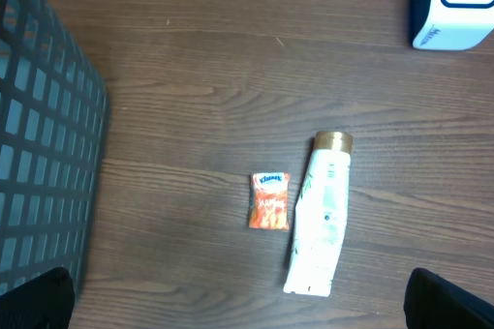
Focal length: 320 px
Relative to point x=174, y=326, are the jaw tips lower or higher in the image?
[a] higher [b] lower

a

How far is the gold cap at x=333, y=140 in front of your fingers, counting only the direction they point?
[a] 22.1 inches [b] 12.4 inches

b

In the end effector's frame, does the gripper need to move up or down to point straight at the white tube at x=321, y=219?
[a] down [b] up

a

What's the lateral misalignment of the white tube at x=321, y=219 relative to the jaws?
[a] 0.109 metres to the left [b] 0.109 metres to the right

b

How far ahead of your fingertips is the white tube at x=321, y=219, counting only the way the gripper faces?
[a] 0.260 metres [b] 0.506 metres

a

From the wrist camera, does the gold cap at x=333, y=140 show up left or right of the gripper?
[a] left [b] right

b

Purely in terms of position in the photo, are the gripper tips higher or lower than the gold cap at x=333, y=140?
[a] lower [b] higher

a

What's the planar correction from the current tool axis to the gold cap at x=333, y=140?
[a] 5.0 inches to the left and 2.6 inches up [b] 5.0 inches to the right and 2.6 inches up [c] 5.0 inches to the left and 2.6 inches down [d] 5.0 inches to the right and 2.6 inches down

d

